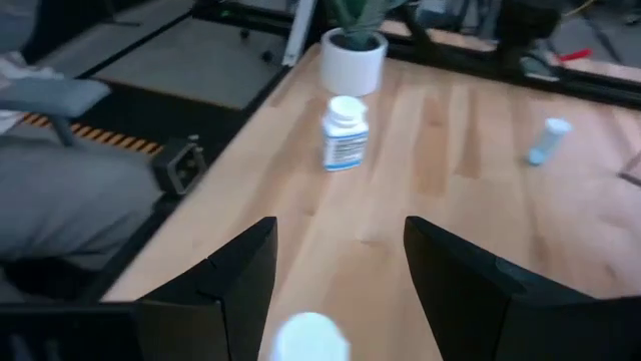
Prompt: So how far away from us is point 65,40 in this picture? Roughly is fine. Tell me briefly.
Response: In camera coordinates, point 65,40 has a depth of 98 in.

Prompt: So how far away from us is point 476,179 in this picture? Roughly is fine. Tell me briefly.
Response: In camera coordinates, point 476,179 has a depth of 17 in.

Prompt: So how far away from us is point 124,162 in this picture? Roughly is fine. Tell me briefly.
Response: In camera coordinates, point 124,162 has a depth of 25 in.

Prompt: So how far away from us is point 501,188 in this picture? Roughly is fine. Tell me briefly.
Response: In camera coordinates, point 501,188 has a depth of 16 in.

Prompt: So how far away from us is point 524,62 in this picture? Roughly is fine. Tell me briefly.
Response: In camera coordinates, point 524,62 has a depth of 23 in.

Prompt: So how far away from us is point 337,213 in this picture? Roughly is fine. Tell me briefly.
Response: In camera coordinates, point 337,213 has a depth of 15 in.

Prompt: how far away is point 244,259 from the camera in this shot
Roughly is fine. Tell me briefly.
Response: Measured from the camera, point 244,259 is 3 in away.

